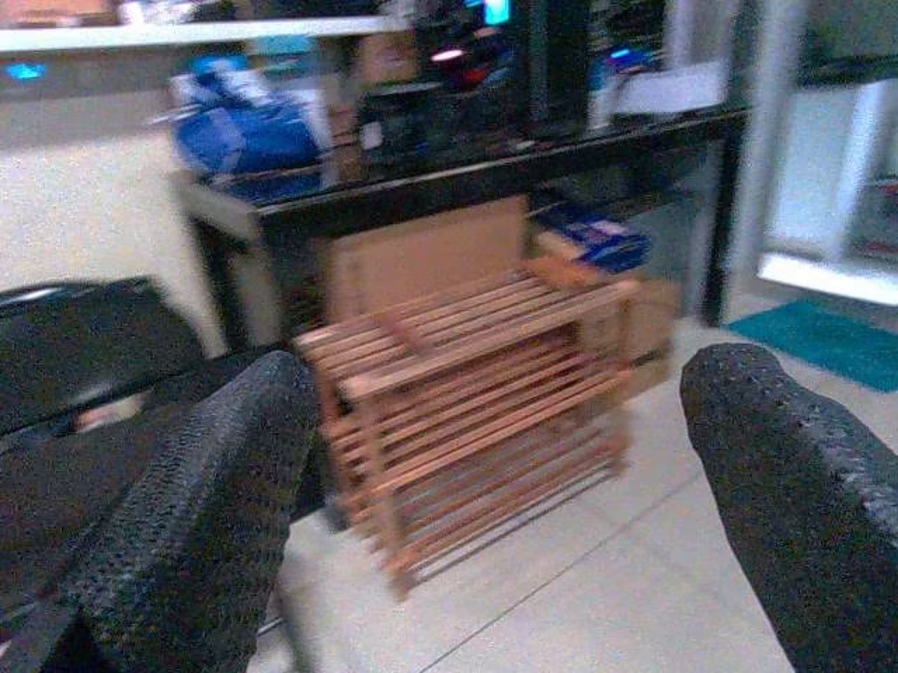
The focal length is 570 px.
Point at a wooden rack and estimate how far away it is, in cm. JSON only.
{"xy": [456, 391], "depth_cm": 109.1}
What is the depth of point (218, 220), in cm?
105.0
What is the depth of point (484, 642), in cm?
89.3
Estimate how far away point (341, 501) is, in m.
1.081
